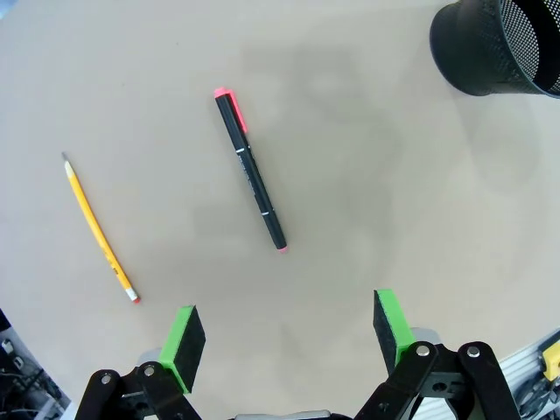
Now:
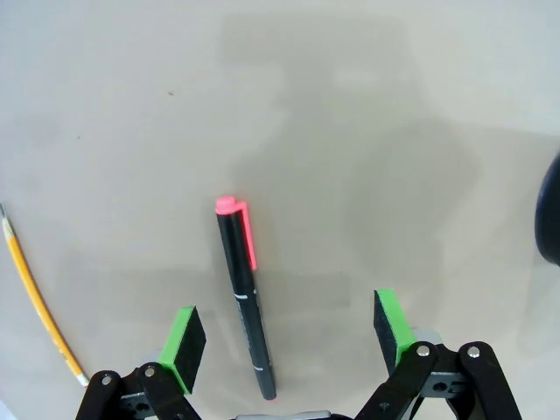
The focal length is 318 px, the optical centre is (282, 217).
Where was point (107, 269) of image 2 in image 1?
[148, 170]
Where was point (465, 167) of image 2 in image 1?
[363, 38]
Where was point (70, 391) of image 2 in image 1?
[122, 322]
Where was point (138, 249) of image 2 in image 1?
[169, 146]
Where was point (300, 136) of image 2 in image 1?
[255, 46]
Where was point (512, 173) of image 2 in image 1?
[401, 35]
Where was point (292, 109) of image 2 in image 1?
[247, 34]
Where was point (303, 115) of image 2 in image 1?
[253, 35]
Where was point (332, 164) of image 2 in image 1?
[277, 56]
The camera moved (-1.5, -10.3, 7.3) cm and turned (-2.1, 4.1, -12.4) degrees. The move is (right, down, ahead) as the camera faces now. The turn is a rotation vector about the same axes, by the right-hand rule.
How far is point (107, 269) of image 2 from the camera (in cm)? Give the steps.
Match in image 1: (148, 170)
Lens distortion: too large to triangulate
Depth by eye ≈ 16.6 cm
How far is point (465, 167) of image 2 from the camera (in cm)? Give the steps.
Match in image 1: (363, 38)
Lens distortion: too large to triangulate
Depth by eye ≈ 13.6 cm
